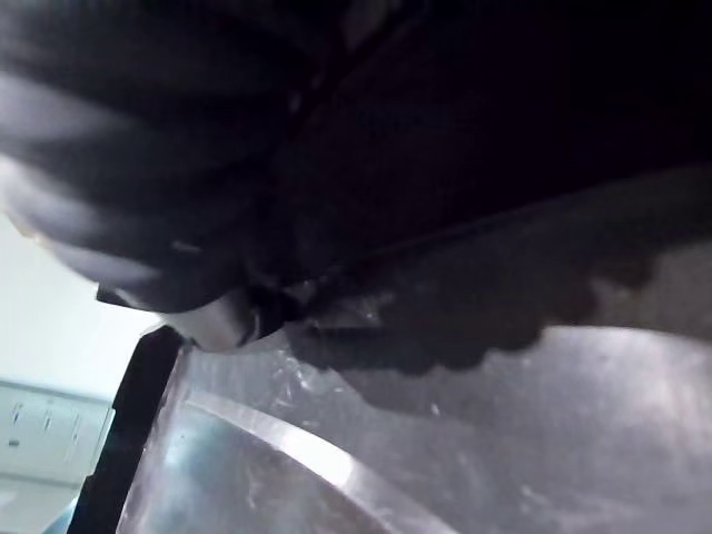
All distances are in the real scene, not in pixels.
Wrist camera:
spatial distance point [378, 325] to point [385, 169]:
5 centimeters
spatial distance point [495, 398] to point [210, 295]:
8 centimeters
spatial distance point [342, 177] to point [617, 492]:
9 centimeters
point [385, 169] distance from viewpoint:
9 centimeters
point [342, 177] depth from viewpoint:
9 centimeters
